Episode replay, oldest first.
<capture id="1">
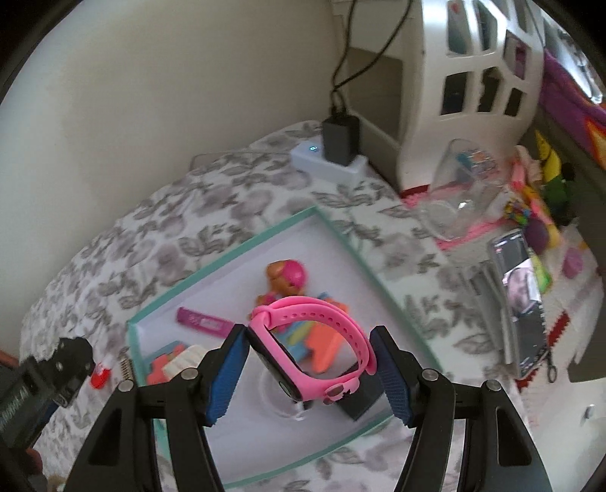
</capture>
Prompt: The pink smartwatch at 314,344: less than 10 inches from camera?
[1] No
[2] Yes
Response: [2] Yes

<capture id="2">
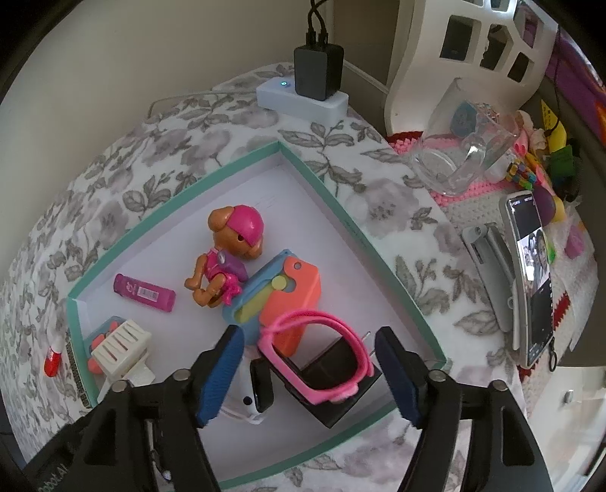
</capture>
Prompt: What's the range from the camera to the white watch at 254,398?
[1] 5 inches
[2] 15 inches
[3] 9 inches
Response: [1] 5 inches

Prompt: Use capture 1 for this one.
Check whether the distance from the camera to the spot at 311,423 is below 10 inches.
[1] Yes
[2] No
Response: [1] Yes

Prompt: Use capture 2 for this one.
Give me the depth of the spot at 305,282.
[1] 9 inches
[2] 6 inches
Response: [2] 6 inches

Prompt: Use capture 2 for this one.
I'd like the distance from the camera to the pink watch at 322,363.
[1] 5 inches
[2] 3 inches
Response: [1] 5 inches

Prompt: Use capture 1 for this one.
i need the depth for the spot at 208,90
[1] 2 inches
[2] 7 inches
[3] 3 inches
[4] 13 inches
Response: [4] 13 inches

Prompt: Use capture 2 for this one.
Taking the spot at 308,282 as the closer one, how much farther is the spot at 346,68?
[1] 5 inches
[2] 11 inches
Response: [1] 5 inches

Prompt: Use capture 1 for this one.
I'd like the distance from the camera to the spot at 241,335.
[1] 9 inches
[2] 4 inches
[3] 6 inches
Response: [2] 4 inches

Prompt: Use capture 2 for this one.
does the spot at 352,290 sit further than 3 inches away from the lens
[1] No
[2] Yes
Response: [2] Yes

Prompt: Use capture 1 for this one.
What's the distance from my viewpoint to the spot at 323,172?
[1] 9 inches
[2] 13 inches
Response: [2] 13 inches

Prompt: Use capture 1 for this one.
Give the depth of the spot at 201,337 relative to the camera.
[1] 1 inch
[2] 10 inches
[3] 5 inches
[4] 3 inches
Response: [2] 10 inches

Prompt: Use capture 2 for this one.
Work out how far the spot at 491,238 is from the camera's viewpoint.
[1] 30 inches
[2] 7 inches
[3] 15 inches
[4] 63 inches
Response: [2] 7 inches

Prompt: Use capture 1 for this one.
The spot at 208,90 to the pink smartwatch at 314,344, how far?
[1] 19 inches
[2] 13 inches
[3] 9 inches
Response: [1] 19 inches

